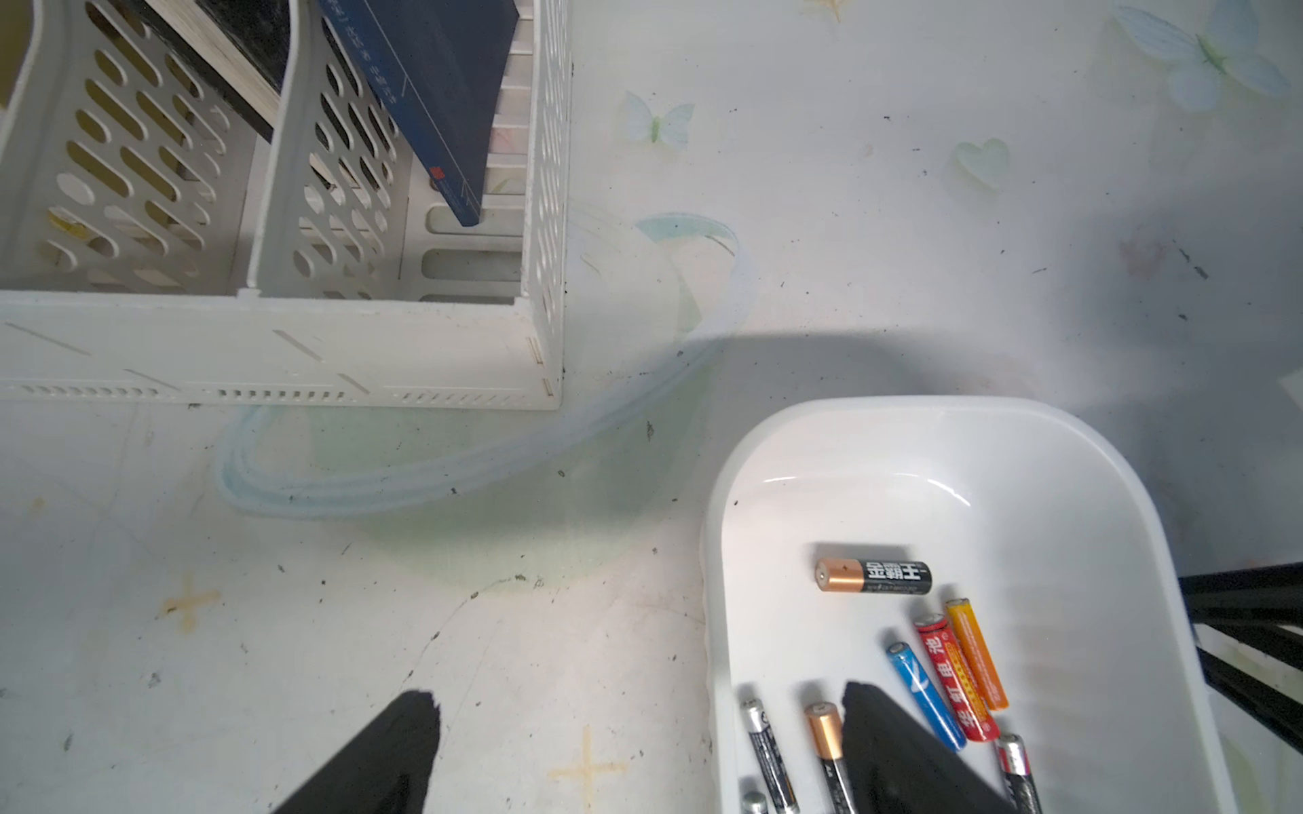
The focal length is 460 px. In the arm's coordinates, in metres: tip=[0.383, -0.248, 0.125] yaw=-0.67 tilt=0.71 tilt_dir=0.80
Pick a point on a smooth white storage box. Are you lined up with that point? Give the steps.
Smooth white storage box: pixel (1058, 450)
Going straight down, the gripper lands at: (616, 616)
Offset right in the image ≈ 0.167 m
Offset up in the image ≈ 0.061 m
Image right, in the arm's axes = (cos(yaw), sin(yaw)) = (cos(-0.67), sin(-0.67)) = (0.784, -0.621)
Image up, in the arm's axes = (-sin(yaw), cos(yaw)) = (0.621, 0.784)
Move = offset right * image right + offset up * image up = 0.167 * (0.784, -0.621) + 0.061 * (0.621, 0.784) = (0.169, -0.056) m
New position = tip + move = (0.383, -0.248) + (0.169, -0.056) = (0.552, -0.304) m
Distance to move = sqrt(0.169^2 + (-0.056)^2) = 0.178 m
Lined up (within 0.02 m)? 0.178 >= 0.02, so no
